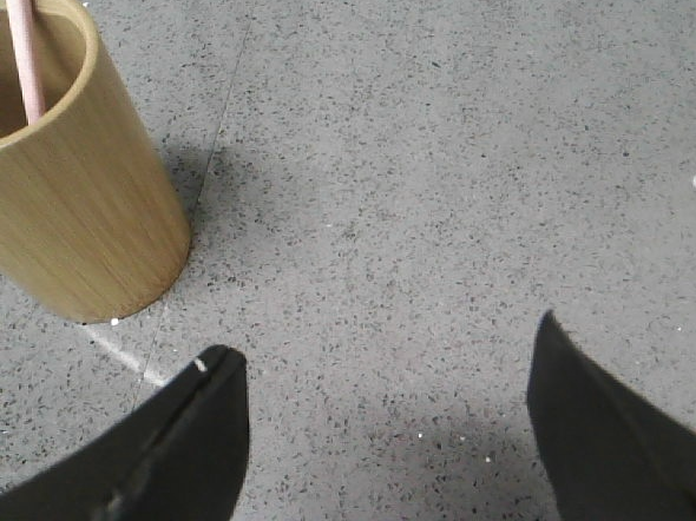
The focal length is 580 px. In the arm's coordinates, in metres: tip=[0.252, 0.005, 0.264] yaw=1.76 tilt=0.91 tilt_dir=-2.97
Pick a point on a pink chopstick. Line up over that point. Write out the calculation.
Pink chopstick: pixel (17, 2)
Where the gripper would land: (382, 490)
Error right in the image: about -0.124 m
Error up in the image: about 0.137 m
Image right, in the arm's axes = (cos(yaw), sin(yaw)) = (cos(1.76), sin(1.76)) = (-0.188, 0.982)
Image up, in the arm's axes = (-sin(yaw), cos(yaw)) = (-0.982, -0.188)
Move = error right * image right + error up * image up = -0.124 * (-0.188, 0.982) + 0.137 * (-0.982, -0.188) = (-0.111, -0.148) m
New position = tip + move = (0.252, 0.005) + (-0.111, -0.148) = (0.141, -0.143) m
Distance to move = sqrt((-0.111)^2 + (-0.148)^2) = 0.185 m
Lined up already (within 0.02 m)? 0.185 >= 0.02, so no
